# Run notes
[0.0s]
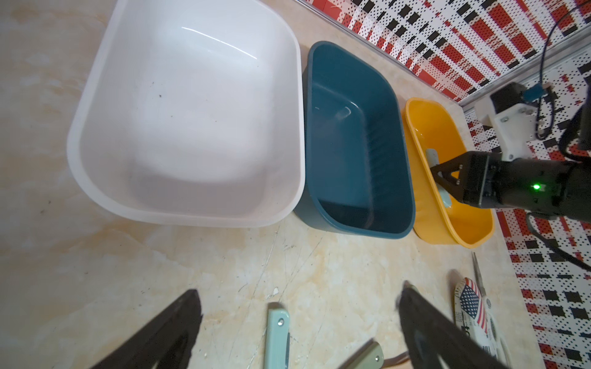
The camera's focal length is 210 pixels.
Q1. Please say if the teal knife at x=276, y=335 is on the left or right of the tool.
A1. left

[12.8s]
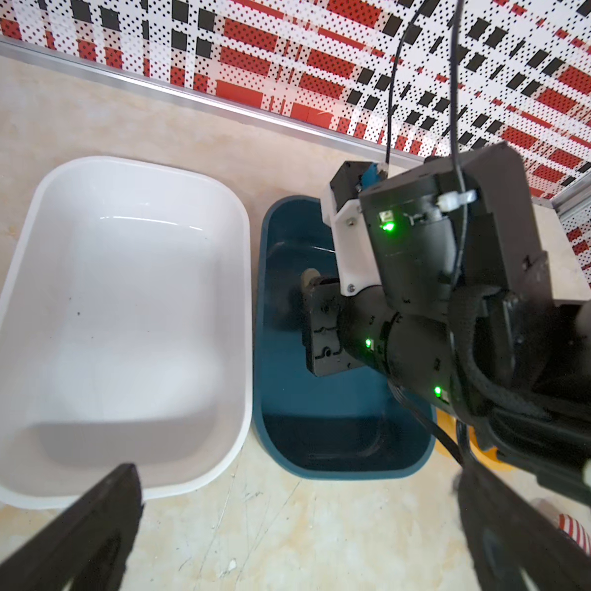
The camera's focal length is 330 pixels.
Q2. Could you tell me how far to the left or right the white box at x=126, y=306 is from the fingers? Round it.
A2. 15 centimeters left

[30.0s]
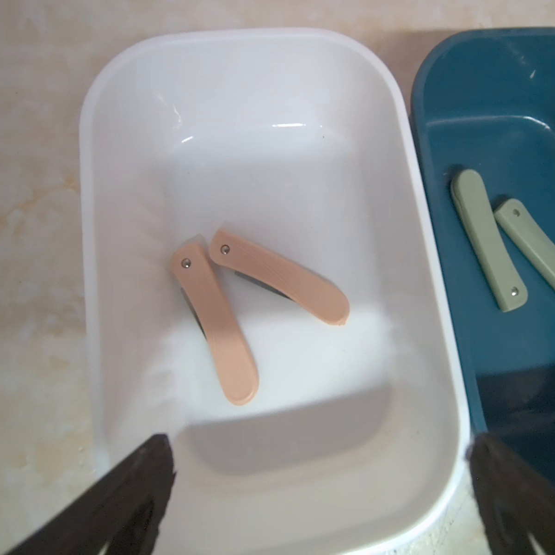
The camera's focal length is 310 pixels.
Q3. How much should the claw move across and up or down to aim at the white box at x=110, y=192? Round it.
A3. 11 centimeters left; 5 centimeters up

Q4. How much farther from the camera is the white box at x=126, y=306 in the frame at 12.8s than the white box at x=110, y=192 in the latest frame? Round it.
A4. 14 centimeters

